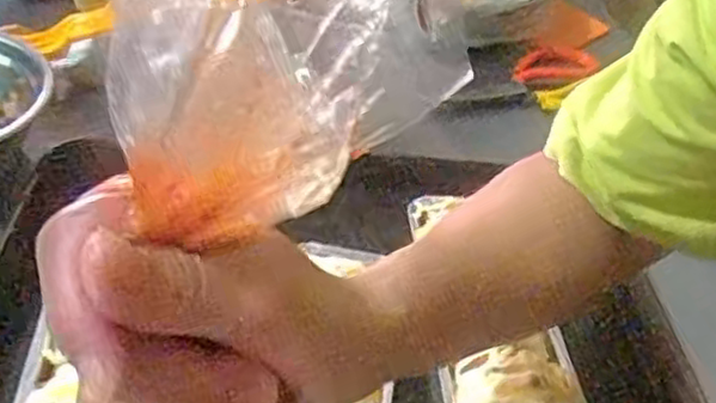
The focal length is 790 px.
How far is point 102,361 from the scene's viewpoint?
180mm

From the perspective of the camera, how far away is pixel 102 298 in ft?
0.585

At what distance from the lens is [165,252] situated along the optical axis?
191 millimetres

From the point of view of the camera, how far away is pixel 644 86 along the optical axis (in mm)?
322

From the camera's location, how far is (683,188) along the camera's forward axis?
34.1 cm

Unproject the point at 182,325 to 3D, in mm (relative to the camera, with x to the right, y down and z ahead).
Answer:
(-43, 30, 194)

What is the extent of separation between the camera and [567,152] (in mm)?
358

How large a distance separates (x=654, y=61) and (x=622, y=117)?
0.032 metres

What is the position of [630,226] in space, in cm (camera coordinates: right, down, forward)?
(12.7, 1.1, 36.7)

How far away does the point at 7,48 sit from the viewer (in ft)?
1.921

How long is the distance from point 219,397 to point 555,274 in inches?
8.30

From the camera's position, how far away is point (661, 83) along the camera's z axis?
312 millimetres

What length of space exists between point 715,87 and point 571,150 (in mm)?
75

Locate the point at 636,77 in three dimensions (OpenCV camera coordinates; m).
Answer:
(0.118, -0.053, 0.329)

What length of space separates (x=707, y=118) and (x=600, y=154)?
0.176 feet

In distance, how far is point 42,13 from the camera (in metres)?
0.779
